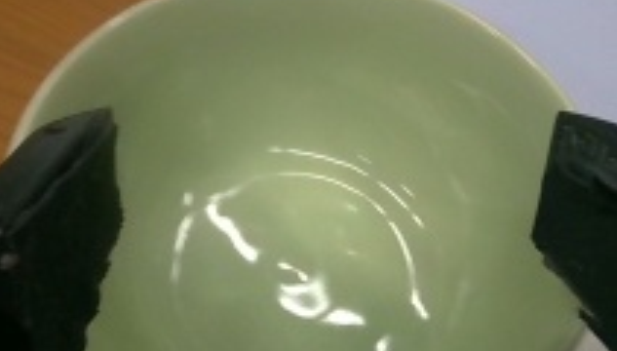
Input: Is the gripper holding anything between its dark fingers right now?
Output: No, the fingers are wide apart and don't appear to be gripping anything.
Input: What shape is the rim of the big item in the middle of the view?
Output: Its rim is round, curving in a wide arc.
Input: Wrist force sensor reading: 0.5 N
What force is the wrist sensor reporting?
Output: 0.5 N
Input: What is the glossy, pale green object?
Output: It looks like a bowl, seen from above.
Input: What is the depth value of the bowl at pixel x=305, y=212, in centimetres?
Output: 19.3 centimeters.
